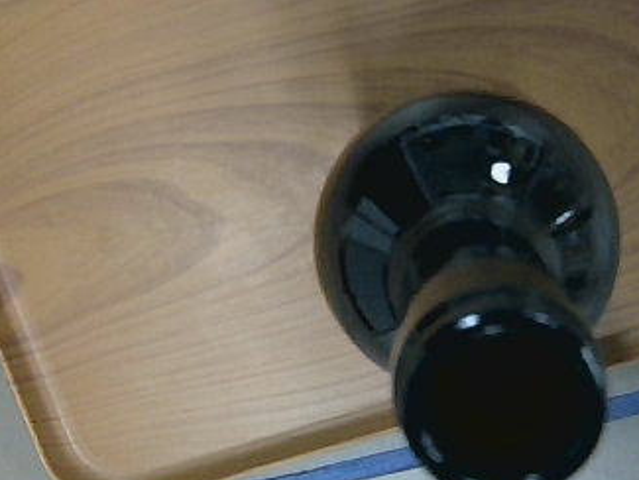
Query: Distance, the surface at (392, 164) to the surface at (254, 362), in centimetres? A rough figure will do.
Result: 19 centimetres
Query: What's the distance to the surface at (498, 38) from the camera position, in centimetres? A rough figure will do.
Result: 35 centimetres
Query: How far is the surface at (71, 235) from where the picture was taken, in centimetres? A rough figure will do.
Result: 38 centimetres
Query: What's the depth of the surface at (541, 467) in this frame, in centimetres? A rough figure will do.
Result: 13 centimetres
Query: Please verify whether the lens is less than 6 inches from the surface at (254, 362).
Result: nope
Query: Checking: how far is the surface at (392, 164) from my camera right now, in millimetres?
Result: 210 millimetres
